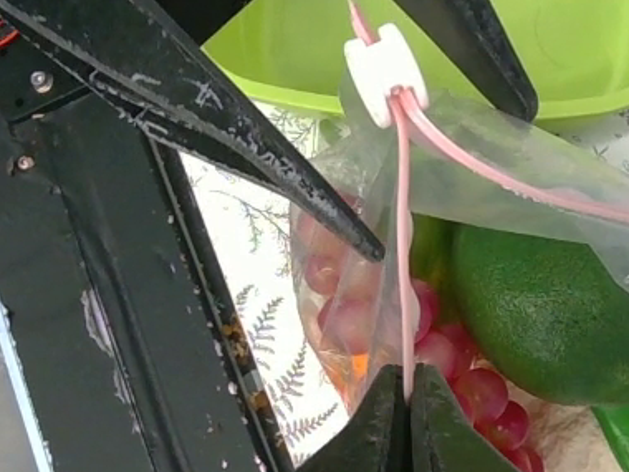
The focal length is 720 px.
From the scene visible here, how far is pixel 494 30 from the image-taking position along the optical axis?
0.155 metres

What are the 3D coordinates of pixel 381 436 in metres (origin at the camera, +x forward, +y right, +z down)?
(0.099, 0.010, 0.028)

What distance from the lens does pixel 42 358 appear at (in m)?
0.458

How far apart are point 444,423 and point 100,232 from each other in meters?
0.400

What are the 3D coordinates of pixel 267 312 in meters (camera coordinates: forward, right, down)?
(0.434, -0.027, 0.046)

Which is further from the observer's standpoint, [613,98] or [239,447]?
[239,447]

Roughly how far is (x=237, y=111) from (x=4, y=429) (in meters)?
0.378

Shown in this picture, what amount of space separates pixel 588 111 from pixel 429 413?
0.270m

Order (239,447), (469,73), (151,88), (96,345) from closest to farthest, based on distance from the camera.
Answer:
(151,88) < (469,73) < (239,447) < (96,345)

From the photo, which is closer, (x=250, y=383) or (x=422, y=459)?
(x=422, y=459)

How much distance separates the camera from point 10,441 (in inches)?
17.74

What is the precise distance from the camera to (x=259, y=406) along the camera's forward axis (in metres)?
0.423

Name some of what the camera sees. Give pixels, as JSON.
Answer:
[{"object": "dark green fruit", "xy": [550, 315]}, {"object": "white slider", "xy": [384, 63]}]

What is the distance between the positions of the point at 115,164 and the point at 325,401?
20.5 cm

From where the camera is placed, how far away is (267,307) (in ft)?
1.428

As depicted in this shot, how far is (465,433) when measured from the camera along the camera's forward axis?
99mm

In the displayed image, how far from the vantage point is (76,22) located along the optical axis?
13.7cm

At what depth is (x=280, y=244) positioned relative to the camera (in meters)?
0.442
